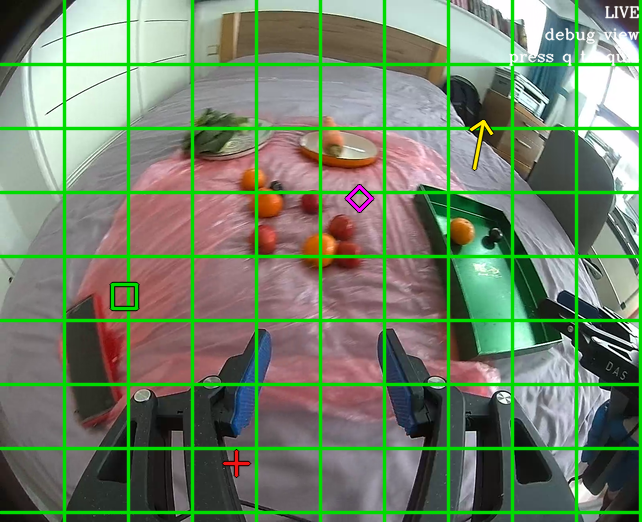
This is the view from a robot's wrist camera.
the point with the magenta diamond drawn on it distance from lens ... 0.373 m.
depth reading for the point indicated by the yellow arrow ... 1.351 m.
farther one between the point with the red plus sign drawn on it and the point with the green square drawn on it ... The point with the green square drawn on it.
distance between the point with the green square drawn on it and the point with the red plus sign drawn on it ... 0.221 m.
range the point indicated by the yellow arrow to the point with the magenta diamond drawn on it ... 1.874 m.
